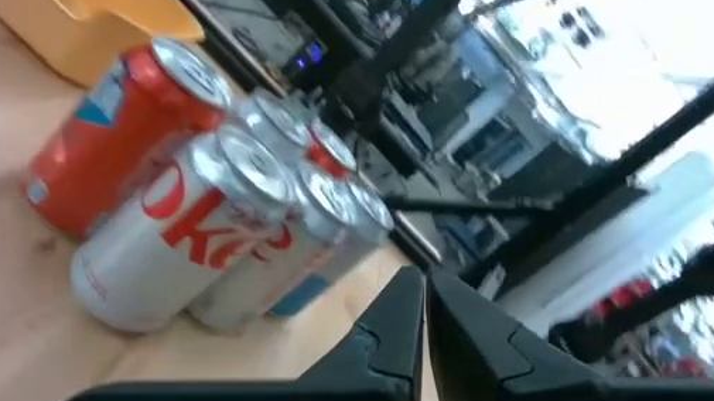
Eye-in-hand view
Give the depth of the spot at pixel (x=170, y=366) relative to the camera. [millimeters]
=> It's about 270 millimeters away.
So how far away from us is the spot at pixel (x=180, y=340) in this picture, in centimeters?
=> Roughly 28.8 centimeters.
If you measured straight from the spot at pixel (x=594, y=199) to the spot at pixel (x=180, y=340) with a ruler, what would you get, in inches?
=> Just about 26.1 inches.
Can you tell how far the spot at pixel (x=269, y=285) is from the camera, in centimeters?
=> The camera is 29.4 centimeters from the spot at pixel (x=269, y=285).
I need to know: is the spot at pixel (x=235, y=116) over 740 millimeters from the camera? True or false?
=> False
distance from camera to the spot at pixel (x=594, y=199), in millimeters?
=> 720 millimeters, roughly.
